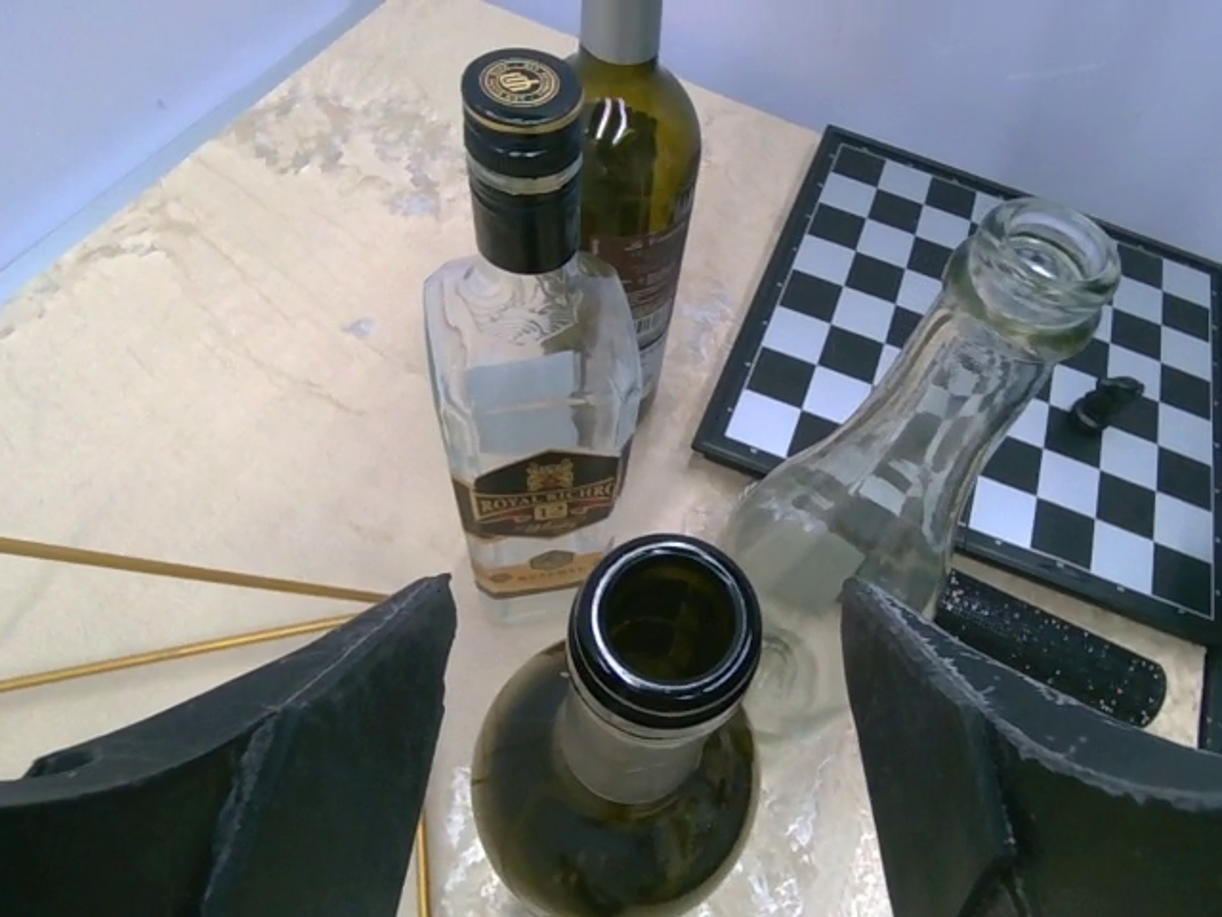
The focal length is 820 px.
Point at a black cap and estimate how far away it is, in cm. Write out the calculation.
Position in the image: (524, 86)
Edges: (523, 50), (523, 176)
Size in pixels = 176 - 50 = 126 px
Actual size ≈ 3.0 cm
Depth = focal length * actual size / size in pixels = 820 * 3.0 / 126 = 19.5 cm
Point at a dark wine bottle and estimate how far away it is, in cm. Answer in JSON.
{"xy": [613, 772], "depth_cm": 15.3}
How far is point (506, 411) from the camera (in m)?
0.25
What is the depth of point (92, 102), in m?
0.50
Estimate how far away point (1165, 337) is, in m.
0.56
